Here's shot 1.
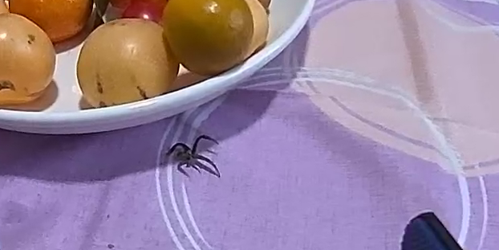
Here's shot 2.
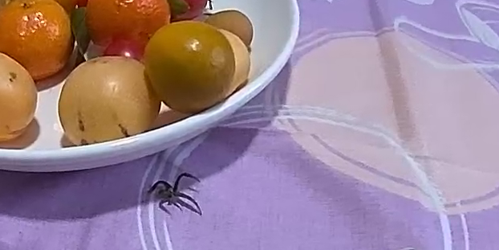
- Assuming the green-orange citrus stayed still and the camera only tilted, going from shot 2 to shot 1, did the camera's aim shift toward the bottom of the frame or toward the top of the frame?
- toward the bottom of the frame
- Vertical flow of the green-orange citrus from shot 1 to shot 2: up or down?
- down
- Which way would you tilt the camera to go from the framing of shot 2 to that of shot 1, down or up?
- down
